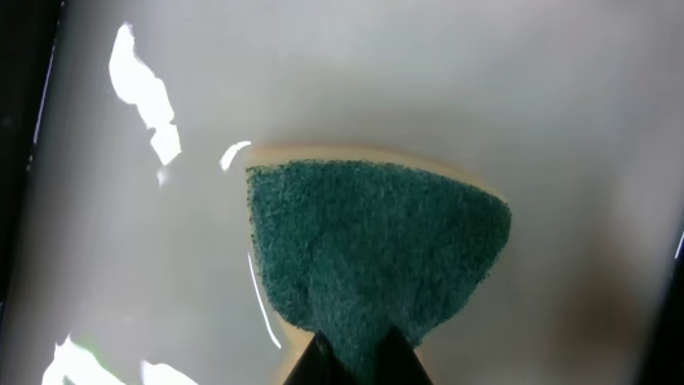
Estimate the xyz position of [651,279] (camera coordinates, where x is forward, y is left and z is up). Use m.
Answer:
(0.114, -0.088, -0.025)

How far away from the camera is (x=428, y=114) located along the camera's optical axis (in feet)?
0.356

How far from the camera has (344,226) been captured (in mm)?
93

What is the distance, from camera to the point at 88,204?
0.107 meters

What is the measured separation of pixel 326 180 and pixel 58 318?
0.078 metres

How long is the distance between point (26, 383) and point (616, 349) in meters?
0.159

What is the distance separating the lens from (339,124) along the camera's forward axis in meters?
0.108

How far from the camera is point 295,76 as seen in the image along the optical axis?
0.107 metres

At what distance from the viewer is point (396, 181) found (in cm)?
9.4

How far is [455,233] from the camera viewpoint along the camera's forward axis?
9.5 cm

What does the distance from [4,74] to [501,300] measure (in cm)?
12.9

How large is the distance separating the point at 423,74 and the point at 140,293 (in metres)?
0.092

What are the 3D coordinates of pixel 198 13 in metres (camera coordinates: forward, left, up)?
(0.105, 0.035, 0.044)

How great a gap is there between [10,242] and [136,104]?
0.148 ft

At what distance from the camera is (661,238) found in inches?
4.44

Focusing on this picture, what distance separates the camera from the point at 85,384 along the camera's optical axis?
0.110 meters

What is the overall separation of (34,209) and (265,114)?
0.201ft

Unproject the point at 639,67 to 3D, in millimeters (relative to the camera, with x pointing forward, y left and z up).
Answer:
(110, -81, 34)
